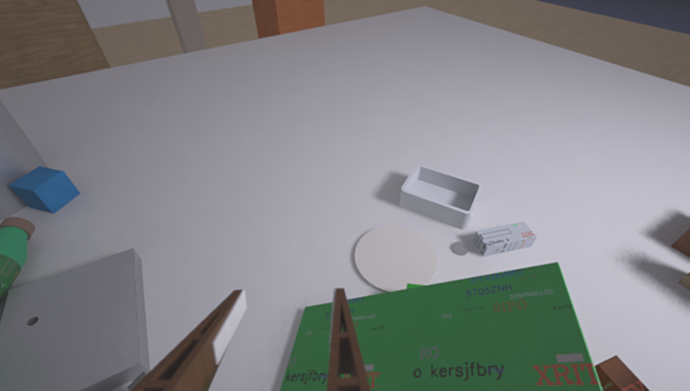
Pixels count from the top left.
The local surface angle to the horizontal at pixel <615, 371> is 0 degrees.
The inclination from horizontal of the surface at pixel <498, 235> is 0 degrees.
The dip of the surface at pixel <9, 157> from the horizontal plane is 88 degrees.
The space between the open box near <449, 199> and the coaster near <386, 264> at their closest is 1.3 inches.
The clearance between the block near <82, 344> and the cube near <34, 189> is 5.2 inches.
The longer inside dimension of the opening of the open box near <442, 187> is 3.3 inches.
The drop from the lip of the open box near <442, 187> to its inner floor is 0.9 inches.
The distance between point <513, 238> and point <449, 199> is 3.7 inches.
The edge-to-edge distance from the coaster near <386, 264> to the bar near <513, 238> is 2.1 inches.
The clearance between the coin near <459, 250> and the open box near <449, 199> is 0.9 inches.
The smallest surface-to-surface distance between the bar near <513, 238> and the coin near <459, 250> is 0.4 inches.
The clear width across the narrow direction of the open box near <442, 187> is 2.2 inches.
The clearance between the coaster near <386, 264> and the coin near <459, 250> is 0.9 inches.
